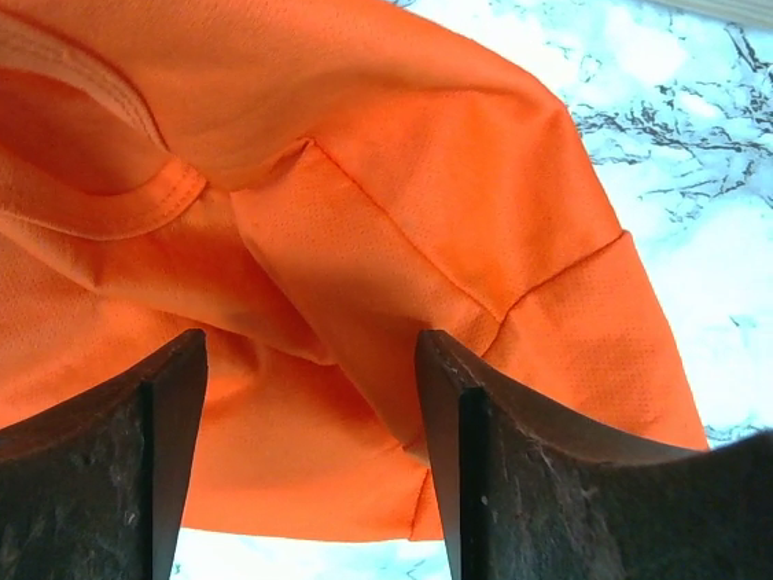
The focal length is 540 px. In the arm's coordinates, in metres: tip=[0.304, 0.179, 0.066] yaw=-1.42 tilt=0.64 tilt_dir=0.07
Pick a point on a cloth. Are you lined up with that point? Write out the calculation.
Cloth: pixel (161, 139)
Where the gripper would land if lowered straight down: (310, 331)
Gap right in the image ~ -0.035 m
Gap up in the image ~ 0.054 m
Image right, in the arm's axes = (cos(yaw), sin(yaw)) = (cos(-1.42), sin(-1.42)) = (0.150, -0.989)
Image up, in the arm's axes = (-sin(yaw), cos(yaw)) = (0.989, 0.150)
Move = gap right * image right + gap up * image up = -0.035 * (0.150, -0.989) + 0.054 * (0.989, 0.150) = (0.048, 0.043) m
Target = tip + move = (0.304, 0.179) + (0.048, 0.043) = (0.352, 0.222) m
Distance to move = sqrt(0.048**2 + 0.043**2) = 0.064 m
Lined up (within 0.02 m)? 0.064 >= 0.02, so no
